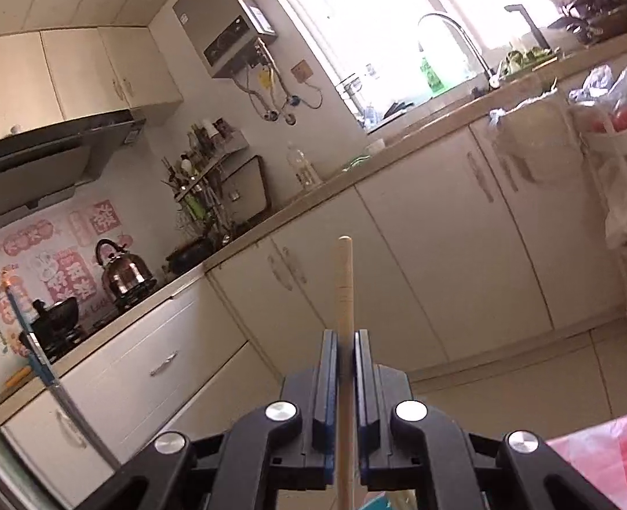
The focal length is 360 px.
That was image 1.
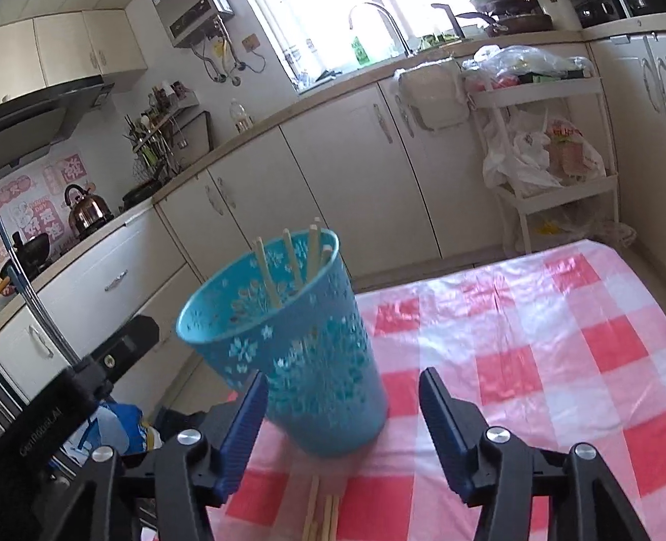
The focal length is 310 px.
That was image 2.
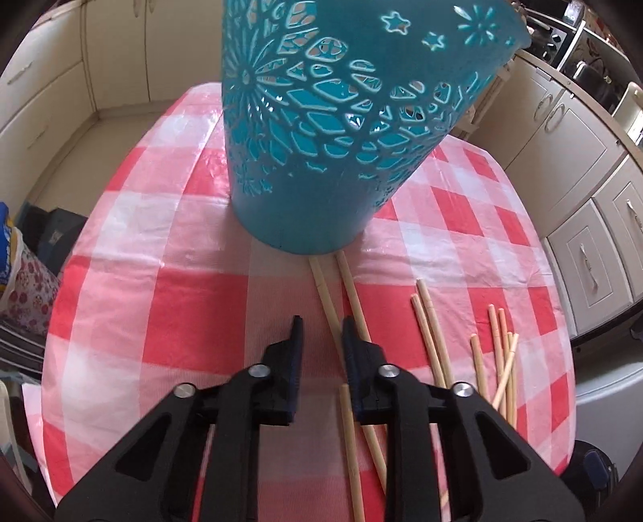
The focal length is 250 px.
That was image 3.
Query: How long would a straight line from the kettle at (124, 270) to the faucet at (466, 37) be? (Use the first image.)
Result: approximately 1623 millimetres
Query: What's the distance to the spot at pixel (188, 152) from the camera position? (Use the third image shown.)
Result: approximately 171 millimetres
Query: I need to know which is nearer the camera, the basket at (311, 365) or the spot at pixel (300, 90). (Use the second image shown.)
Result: the basket at (311, 365)
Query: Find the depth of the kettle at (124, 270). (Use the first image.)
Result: approximately 1383 millimetres
